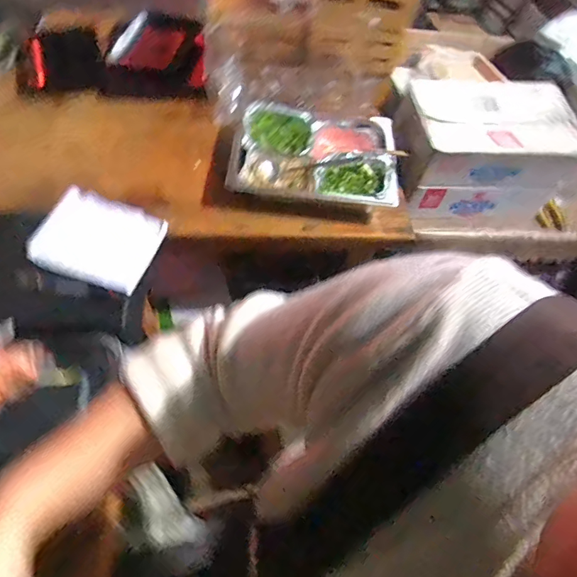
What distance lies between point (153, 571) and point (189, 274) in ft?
2.093

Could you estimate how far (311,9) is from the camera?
0.857 m

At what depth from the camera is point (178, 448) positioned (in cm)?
34.9

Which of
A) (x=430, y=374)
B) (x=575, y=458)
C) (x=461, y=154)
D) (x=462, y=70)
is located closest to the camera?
(x=575, y=458)

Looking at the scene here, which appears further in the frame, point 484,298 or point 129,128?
point 129,128

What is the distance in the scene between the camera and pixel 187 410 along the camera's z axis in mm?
344

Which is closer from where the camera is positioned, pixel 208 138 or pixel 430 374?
pixel 430 374

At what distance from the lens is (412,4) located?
0.876m

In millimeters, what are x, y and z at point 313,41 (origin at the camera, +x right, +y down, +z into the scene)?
(52, -507, 889)

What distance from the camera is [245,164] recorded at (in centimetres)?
88.2

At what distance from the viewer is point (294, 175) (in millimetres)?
898

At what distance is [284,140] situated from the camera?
2.923 feet

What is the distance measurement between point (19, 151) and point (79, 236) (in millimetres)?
397

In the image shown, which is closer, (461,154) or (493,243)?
(461,154)

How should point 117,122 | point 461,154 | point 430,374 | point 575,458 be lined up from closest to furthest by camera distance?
point 575,458, point 430,374, point 461,154, point 117,122

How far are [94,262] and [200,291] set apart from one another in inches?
17.53

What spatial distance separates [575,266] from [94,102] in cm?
124.7

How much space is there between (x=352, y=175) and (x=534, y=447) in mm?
755

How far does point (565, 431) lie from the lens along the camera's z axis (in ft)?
0.576

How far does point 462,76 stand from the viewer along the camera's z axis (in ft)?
3.784

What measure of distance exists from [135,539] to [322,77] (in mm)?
1056

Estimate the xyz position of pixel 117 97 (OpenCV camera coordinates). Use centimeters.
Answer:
(-38.4, -43.1, 97.6)

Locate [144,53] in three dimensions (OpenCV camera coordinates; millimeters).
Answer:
(-335, -547, 1007)
